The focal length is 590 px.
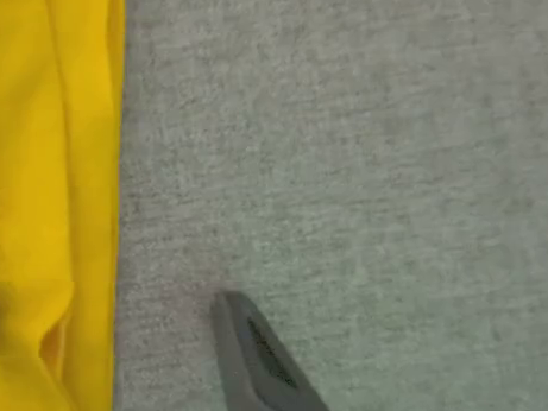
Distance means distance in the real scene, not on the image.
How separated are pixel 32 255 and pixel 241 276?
0.04m

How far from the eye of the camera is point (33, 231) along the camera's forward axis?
0.09 metres

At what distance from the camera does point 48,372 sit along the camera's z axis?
0.09 m

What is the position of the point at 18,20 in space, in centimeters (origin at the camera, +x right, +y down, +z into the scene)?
(-3.9, -2.9, 8.6)

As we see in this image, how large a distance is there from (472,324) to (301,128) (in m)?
0.04

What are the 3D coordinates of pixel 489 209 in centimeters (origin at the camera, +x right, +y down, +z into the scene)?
(3.4, 0.1, 11.1)

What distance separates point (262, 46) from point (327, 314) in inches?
1.82

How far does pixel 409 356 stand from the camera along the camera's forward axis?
10.8 centimetres

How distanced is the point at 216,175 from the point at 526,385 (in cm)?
6.3

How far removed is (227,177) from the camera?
0.331 ft

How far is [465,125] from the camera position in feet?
0.36

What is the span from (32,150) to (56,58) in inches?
0.60

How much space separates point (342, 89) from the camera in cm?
10.6

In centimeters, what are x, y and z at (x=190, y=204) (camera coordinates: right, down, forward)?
(-1.4, 0.0, 9.9)

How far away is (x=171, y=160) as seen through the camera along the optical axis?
3.89 inches

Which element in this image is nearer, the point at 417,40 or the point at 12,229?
the point at 12,229

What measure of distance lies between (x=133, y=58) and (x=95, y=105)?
1.1cm

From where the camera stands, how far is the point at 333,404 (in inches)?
4.14

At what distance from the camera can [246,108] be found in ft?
0.33
